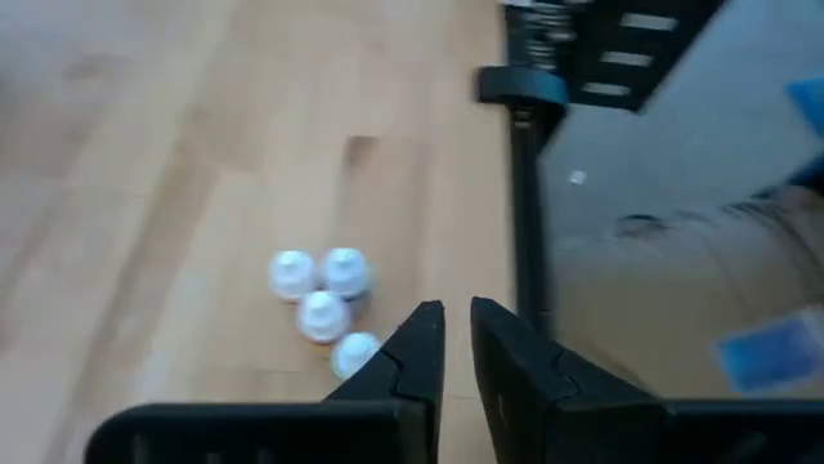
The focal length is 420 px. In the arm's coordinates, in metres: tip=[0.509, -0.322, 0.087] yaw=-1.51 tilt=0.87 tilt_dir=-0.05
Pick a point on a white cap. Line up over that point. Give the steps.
White cap: at (355, 348)
Spot straight below the gripper: (415, 372)
Error right in the picture ≈ -0.025 m
Error up in the picture ≈ -0.001 m
Picture right, in the arm's axes = (cos(yaw), sin(yaw)) = (cos(-1.51), sin(-1.51)) = (0.061, -0.998)
Picture up, in the arm's axes = (-sin(yaw), cos(yaw)) = (0.998, 0.061)
Move = error right × picture right + error up × picture up = -0.025 × (0.061, -0.998) + (-0.001) × (0.998, 0.061) = (-0.003, 0.025) m
New position = tip + move = (0.509, -0.322) + (-0.003, 0.025) = (0.506, -0.297) m
Length of the move = √((-0.003)² + 0.025²) = 0.025 m
Lined up to begin with (within 0.02 m)? 0.025 ≥ 0.02, so no
